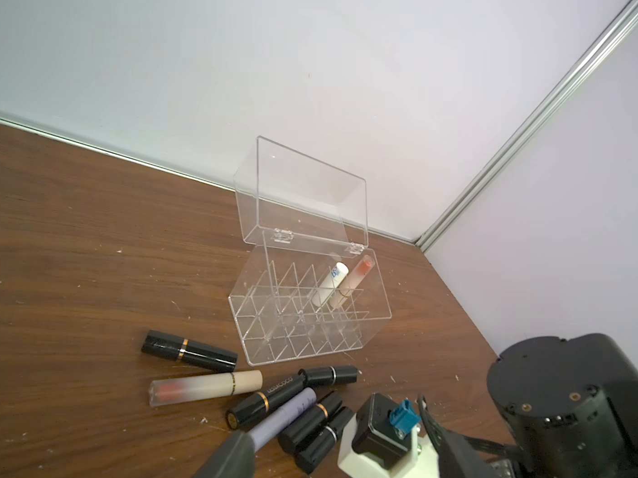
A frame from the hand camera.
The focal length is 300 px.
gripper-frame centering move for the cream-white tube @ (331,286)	left: 0.015m, down: 0.129m
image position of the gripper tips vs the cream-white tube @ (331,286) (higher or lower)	lower
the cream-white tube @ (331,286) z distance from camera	0.427m
